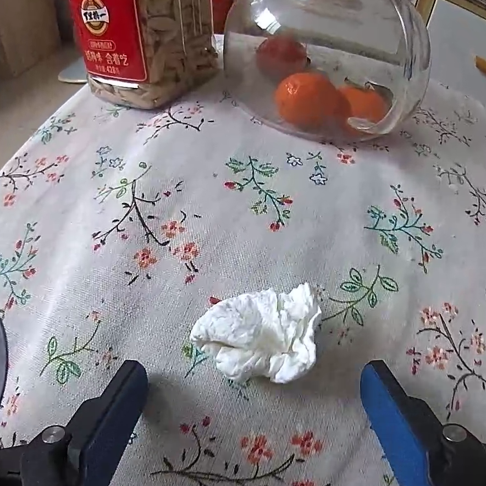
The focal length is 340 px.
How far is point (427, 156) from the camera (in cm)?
19.0
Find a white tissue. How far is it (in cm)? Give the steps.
Pixel: (265, 331)
Edge pixels: (201, 349), (314, 329)
Size in pixels = √((314 - 201)² + (349 - 329)²) = 115 px
Physical size ≈ 3.6 cm
Depth = focal length × physical size / size in pixels = 340 × 3.6 / 115 = 10.6 cm
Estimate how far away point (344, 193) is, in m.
0.162
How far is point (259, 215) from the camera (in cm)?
15.0
